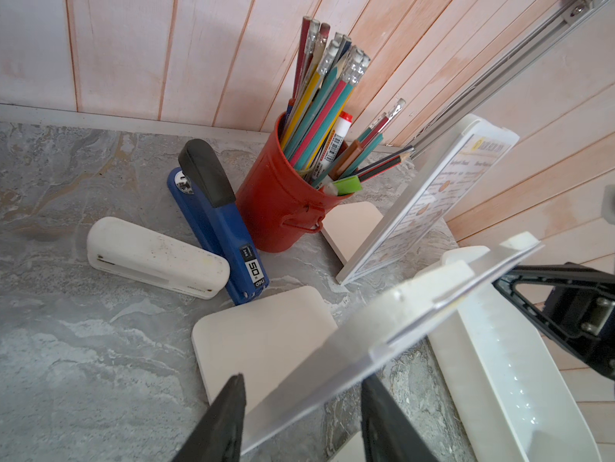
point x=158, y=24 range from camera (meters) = 0.234
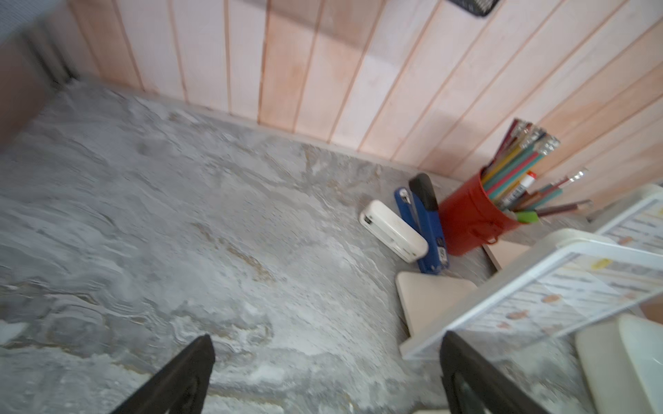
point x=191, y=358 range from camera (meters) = 0.081
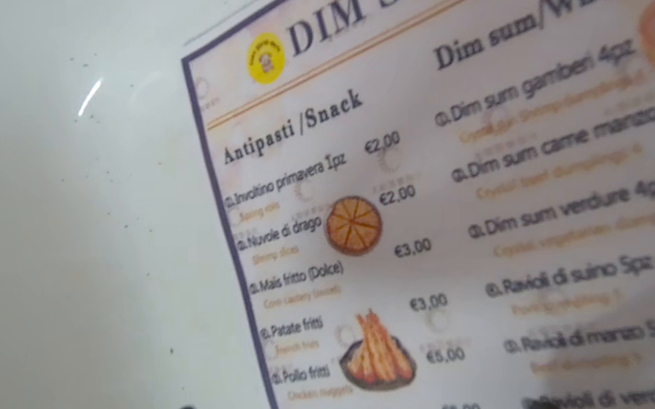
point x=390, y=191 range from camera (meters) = 0.112
